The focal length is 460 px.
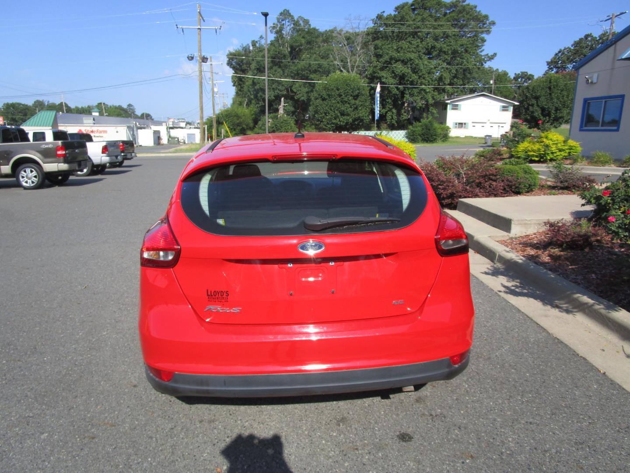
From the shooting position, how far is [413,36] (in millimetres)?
64062

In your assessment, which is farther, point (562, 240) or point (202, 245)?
point (562, 240)

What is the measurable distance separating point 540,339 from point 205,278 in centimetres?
291

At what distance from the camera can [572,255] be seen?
558cm

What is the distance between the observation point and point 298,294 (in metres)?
2.45

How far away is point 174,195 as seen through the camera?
277 cm

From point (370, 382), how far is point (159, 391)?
1.18 m

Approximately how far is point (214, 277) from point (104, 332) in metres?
2.22

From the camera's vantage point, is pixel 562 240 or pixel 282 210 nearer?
pixel 282 210

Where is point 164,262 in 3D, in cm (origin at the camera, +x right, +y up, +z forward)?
(-81, -14, 250)

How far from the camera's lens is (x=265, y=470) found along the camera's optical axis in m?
2.46

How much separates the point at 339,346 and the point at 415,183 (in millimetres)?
1073

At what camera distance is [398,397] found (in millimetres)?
3113

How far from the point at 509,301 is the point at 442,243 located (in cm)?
252

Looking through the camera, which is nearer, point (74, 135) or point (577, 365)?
point (577, 365)

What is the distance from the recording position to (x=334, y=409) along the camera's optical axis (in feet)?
9.77

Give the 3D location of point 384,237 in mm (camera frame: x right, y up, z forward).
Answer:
(373, -4, 2479)

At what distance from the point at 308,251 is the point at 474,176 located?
25.3 feet

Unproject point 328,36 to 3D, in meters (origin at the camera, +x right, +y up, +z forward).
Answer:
(2.27, 32.91, 76.19)

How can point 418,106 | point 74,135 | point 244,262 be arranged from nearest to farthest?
point 244,262 < point 74,135 < point 418,106

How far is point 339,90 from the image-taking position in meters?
51.0

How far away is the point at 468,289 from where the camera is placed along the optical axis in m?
2.69

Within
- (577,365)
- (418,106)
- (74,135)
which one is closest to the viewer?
(577,365)
